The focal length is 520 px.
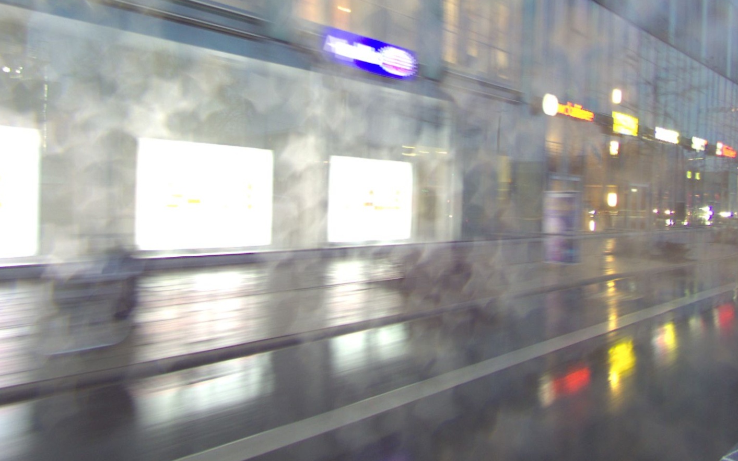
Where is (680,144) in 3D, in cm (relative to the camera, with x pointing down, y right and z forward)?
(-423, 1571, 2765)

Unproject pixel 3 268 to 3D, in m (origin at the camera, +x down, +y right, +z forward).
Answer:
(0.56, -5.62, 7.56)

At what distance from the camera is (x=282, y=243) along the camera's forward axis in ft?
36.8

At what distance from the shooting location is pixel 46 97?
7.82 metres

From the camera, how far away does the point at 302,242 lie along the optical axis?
11599 mm

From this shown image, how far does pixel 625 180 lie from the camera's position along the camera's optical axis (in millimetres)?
23392

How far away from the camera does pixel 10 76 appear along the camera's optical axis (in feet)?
24.3

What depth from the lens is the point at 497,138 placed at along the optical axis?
16319 millimetres

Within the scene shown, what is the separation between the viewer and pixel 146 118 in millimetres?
9020

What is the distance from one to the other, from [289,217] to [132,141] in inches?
593

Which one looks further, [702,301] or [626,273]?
[626,273]

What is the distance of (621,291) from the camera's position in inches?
373

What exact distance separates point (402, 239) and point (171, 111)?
6.58 meters

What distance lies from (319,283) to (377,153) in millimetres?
5135

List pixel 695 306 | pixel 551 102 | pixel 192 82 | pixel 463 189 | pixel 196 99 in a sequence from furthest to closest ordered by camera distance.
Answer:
pixel 551 102 → pixel 463 189 → pixel 196 99 → pixel 192 82 → pixel 695 306

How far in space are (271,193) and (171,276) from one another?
1519cm

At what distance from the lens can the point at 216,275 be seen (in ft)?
28.9

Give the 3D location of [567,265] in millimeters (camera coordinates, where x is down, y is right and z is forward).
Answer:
(705, 4247, 11649)

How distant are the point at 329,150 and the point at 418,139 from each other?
10.3ft

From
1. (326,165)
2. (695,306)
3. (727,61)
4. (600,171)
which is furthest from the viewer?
(727,61)

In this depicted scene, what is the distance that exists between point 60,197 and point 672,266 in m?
14.1

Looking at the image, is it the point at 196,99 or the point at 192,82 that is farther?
the point at 196,99

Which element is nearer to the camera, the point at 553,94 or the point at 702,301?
the point at 702,301
